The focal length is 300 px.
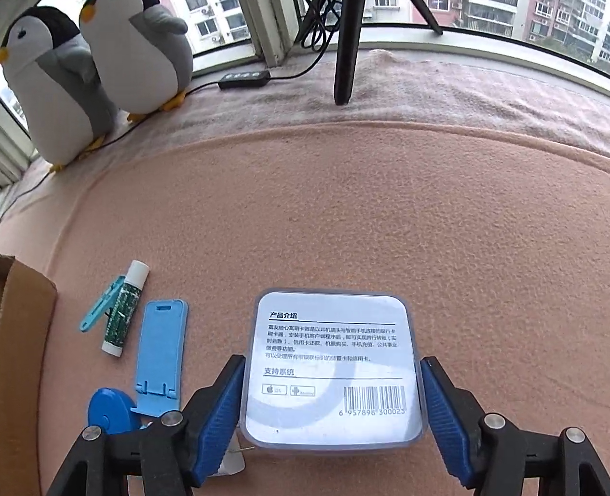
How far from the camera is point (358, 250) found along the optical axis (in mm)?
178

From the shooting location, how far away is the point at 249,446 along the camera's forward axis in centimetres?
13.2

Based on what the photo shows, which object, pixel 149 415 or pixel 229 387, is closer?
pixel 229 387

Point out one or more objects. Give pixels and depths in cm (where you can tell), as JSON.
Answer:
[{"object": "pink blanket", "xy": [476, 237], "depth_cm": 16.6}, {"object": "blue round tape measure", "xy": [112, 413], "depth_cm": 14.3}, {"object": "teal clip", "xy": [100, 310], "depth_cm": 17.4}, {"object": "glue stick", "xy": [124, 314], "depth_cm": 18.0}, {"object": "clear plastic case", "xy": [331, 334]}, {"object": "blue phone stand", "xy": [160, 353], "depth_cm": 16.7}]

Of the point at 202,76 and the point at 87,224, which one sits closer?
the point at 87,224

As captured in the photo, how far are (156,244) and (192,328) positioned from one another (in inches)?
3.28

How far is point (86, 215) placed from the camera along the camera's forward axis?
27.3 centimetres

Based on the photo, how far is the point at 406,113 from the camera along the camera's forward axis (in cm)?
23.7

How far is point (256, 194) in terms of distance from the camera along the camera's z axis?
0.218 meters

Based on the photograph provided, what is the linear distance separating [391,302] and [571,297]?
0.440 ft

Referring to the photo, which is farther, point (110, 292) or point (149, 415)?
point (110, 292)

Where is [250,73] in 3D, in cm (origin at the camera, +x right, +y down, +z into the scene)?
(-7.1, -21.5, 31.7)

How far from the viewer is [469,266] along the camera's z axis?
158 mm

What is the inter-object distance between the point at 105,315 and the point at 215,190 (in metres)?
0.135

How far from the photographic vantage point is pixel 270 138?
250 millimetres

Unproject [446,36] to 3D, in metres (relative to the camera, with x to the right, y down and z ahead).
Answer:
(0.175, -0.289, 0.290)

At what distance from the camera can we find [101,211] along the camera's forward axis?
0.265 m

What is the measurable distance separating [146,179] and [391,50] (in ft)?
1.060
